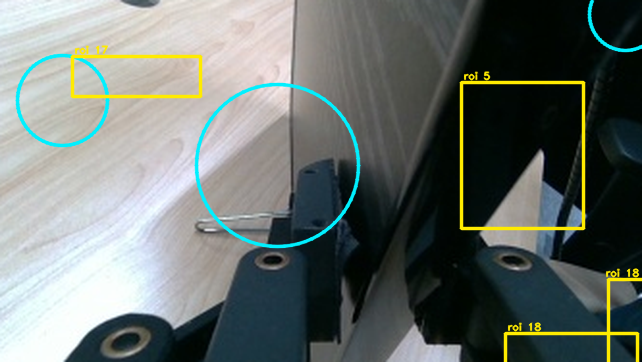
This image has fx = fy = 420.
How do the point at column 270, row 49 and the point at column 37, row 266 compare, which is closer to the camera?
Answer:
the point at column 37, row 266
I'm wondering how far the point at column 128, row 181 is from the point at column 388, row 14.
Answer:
27.2 centimetres
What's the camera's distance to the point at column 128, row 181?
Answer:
30.6 centimetres
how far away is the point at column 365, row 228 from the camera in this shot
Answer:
9.5 centimetres
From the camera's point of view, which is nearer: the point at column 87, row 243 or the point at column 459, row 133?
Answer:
the point at column 459, row 133
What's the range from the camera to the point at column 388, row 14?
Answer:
8.5 centimetres
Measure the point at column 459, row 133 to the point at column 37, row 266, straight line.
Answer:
27.2 centimetres
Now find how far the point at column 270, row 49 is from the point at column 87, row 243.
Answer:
30.3 centimetres
